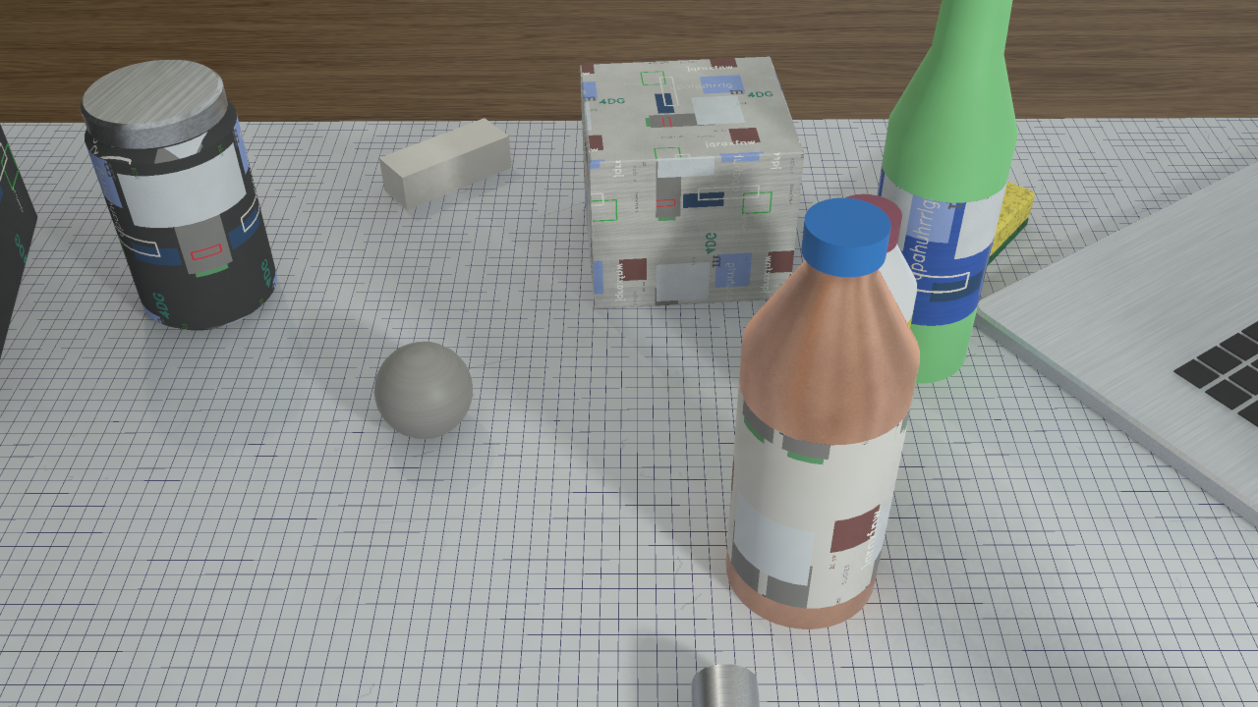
farther from lens, the box @ 688,181 or the block @ 445,163:
block
farther from lens, the ball @ 424,390 or the bottle @ 820,425:
ball
farther from lens, the point at 753,140 or the point at 789,92:
point at 789,92
farther from lens, the point at 1246,343 or the point at 898,572:
point at 1246,343
farther from lens, the point at 218,299 or the point at 898,84:
point at 898,84
the point at 160,259 depth estimate (metres):
0.637
true distance the point at 160,259 to the block @ 445,163 (metres):
0.196
